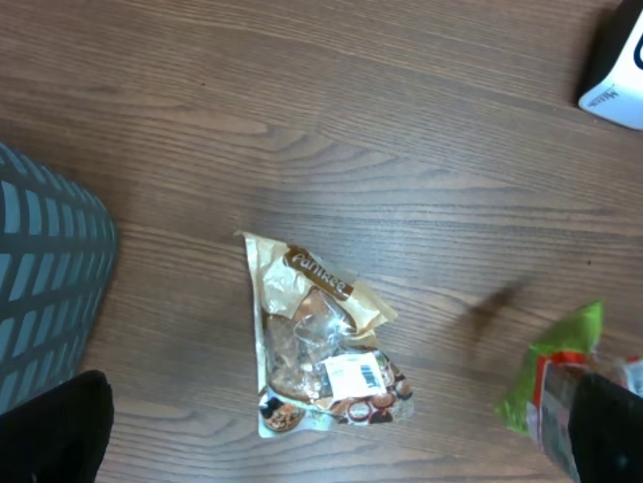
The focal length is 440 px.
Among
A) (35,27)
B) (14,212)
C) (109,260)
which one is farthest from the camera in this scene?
(35,27)

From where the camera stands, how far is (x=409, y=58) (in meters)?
0.44

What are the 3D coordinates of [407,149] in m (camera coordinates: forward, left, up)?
(0.437, -0.088, 0.092)

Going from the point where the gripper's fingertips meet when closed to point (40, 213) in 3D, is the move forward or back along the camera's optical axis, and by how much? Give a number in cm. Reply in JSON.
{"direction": "forward", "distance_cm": 15.5}

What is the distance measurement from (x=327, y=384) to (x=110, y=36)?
0.39 m

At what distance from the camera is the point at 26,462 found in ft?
0.24

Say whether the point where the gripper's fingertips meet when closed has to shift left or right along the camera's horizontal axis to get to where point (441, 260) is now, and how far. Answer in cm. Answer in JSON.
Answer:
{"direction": "right", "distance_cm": 11.9}

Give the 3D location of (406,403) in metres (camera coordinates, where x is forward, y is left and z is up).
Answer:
(0.397, -0.079, -0.149)

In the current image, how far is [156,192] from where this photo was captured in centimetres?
42.1

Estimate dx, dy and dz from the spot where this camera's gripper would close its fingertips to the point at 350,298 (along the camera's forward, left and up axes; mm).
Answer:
(302, -24, -18)

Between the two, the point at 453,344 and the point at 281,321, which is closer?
the point at 281,321

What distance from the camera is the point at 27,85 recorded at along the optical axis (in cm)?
41.6

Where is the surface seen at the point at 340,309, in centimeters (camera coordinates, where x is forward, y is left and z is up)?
(39.8, -1.8, -6.2)

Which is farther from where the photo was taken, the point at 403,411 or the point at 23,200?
the point at 403,411

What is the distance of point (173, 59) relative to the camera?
0.42 meters

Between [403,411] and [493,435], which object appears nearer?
[403,411]

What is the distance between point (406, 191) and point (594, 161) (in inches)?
8.15

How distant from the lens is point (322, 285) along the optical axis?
0.41 metres

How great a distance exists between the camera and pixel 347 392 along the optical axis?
38.8 centimetres

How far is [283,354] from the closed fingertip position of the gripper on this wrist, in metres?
0.31

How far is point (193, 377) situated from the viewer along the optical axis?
16.56 inches

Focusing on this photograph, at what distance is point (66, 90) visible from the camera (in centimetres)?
41.8

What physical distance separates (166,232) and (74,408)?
1.161 ft

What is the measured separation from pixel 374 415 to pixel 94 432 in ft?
1.08

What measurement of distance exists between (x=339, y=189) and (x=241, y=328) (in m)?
0.17

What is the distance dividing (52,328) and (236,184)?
0.645 feet

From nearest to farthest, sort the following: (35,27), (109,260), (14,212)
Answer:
1. (14,212)
2. (109,260)
3. (35,27)
